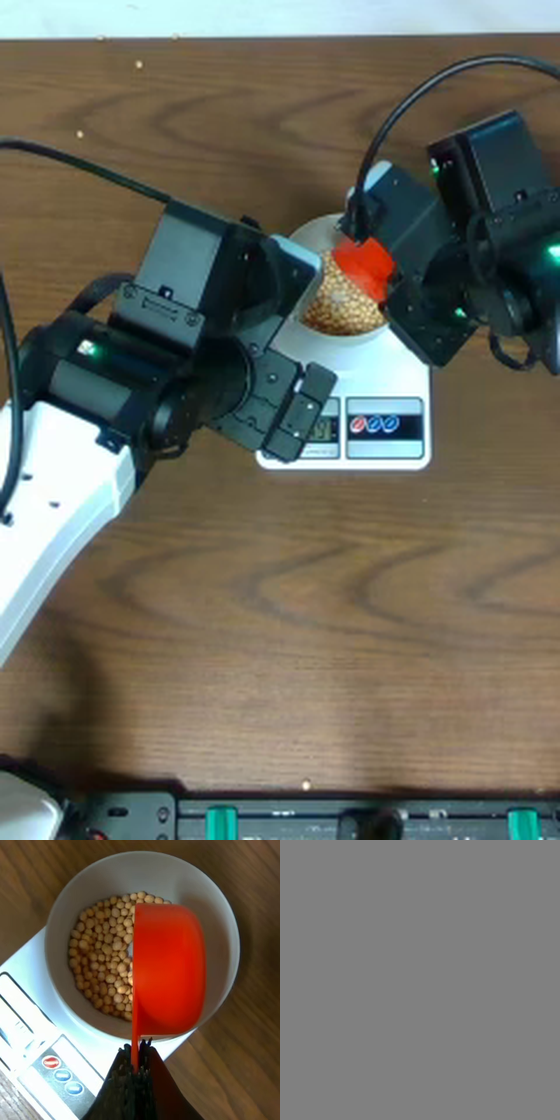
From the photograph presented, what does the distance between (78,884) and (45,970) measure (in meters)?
0.08

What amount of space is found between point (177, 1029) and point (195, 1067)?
0.479ft

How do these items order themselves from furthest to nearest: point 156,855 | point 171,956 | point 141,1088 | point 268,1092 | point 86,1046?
1. point 268,1092
2. point 86,1046
3. point 156,855
4. point 171,956
5. point 141,1088

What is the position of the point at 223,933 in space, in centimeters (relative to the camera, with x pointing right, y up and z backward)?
(5.4, 3.1, -16.6)

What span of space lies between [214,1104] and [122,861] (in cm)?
21.5

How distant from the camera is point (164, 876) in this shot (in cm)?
17.2

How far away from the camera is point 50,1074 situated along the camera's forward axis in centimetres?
20.7

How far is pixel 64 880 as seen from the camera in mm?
240

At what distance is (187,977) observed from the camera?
0.319ft

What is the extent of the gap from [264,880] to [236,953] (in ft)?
0.47

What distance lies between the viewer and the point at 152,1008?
0.10m

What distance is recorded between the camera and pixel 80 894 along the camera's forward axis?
0.549 ft

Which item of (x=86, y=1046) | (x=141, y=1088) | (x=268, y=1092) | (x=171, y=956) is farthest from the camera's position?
(x=268, y=1092)

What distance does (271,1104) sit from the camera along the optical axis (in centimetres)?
23.3

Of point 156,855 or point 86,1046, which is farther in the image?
point 86,1046

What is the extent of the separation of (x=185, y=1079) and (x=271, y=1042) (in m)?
0.09

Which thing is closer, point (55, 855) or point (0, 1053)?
point (0, 1053)

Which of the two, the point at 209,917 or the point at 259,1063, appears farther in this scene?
the point at 259,1063

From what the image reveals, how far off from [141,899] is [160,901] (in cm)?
1.5

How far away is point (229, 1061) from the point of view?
0.769 ft

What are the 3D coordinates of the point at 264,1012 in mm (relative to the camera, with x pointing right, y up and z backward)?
(117, -31, -240)

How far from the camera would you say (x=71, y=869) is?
24.2 cm

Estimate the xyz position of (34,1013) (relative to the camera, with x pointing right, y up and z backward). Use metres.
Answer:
(-0.088, -0.028, -0.207)
